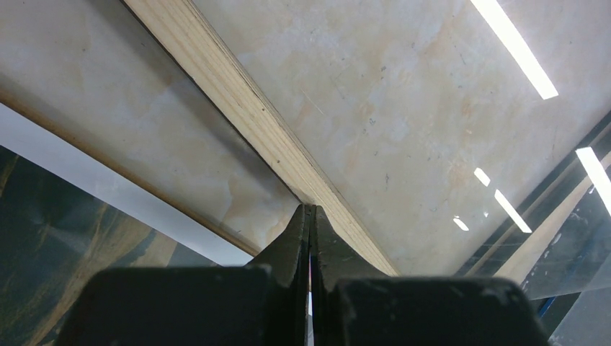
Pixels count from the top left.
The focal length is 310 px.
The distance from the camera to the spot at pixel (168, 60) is 12.1 cm.
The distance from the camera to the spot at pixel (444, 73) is 18.4 cm.
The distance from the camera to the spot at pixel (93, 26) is 10.9 cm.
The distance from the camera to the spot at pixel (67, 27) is 10.7 cm.
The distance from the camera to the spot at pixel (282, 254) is 8.6 cm.
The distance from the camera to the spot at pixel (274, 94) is 14.5 cm.
